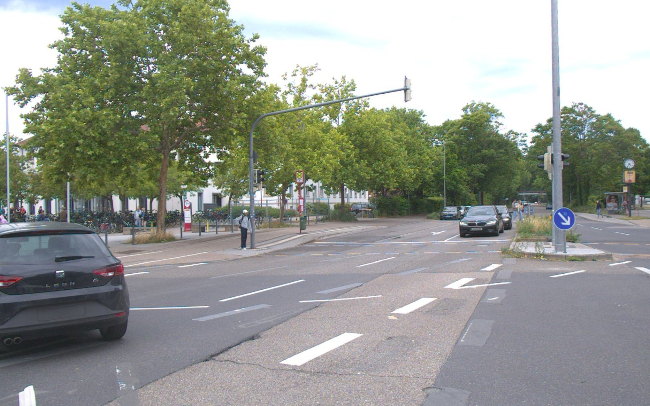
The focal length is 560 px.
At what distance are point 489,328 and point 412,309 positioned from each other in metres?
1.70

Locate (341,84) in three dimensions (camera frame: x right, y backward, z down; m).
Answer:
(1.49, -51.23, -10.29)

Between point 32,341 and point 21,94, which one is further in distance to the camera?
point 21,94

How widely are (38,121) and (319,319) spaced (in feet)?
61.2

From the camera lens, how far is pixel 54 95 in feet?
74.8

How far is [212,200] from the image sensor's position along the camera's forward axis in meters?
73.6

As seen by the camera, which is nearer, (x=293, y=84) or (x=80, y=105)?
(x=80, y=105)

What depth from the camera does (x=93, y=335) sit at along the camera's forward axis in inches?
232

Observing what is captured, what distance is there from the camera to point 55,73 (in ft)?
81.9

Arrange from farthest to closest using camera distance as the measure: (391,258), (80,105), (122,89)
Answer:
(122,89) → (80,105) → (391,258)

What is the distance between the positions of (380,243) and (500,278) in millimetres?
14115

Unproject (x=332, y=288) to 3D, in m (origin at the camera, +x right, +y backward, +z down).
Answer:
(0.15, -11.21, 1.62)

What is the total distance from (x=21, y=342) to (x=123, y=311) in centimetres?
102

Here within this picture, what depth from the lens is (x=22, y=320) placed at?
559 cm

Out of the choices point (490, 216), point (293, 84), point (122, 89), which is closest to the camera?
point (122, 89)

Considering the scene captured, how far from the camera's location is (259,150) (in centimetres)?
2981

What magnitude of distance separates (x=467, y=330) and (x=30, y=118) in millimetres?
20653

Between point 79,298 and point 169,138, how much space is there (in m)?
21.9

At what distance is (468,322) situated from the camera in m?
7.46

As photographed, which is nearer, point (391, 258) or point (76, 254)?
point (76, 254)

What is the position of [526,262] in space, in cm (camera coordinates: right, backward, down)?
(537, -1494, 151)

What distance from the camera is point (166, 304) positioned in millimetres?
9877

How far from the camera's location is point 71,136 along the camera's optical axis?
842 inches
